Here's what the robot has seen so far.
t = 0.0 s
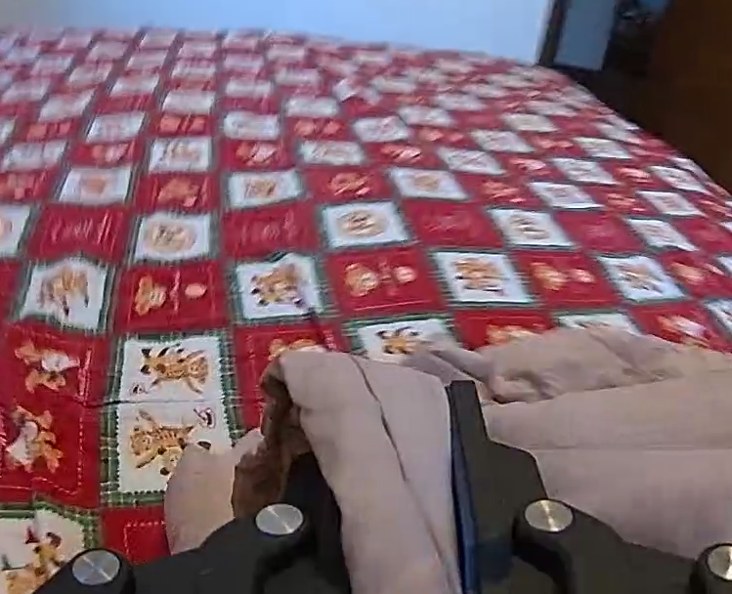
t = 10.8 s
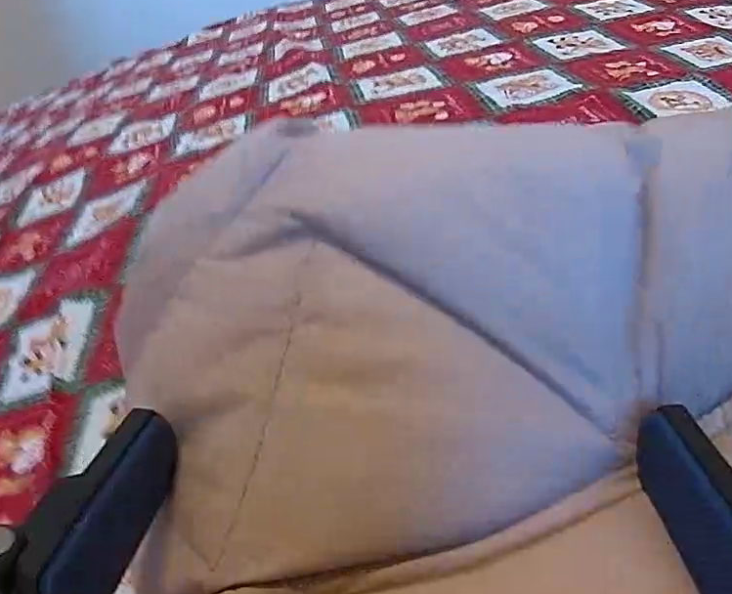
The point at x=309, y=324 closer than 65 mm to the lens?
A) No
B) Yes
A)
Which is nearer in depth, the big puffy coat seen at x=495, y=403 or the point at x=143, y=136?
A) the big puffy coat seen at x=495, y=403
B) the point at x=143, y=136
A)
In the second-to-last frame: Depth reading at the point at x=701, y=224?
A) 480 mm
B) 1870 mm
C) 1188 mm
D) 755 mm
D)
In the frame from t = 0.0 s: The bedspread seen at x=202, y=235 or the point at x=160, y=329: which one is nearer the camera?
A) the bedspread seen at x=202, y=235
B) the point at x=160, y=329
B)
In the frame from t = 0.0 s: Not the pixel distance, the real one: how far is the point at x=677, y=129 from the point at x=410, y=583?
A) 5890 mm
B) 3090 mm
B)
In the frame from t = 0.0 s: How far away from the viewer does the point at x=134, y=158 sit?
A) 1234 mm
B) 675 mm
B)
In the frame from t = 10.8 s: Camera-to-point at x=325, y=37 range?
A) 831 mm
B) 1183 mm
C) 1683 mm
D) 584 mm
A)
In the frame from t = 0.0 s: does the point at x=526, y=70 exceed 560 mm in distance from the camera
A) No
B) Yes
B)
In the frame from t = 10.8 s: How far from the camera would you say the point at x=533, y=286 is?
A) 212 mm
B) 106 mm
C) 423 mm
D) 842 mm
B)
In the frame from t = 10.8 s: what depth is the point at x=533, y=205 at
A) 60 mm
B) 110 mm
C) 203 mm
B)
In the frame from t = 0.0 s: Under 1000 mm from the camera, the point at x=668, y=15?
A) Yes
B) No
B)
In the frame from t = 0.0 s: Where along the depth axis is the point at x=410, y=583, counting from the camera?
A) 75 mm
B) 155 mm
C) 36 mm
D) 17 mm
A)
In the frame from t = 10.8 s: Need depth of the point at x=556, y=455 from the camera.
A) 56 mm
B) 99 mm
B)
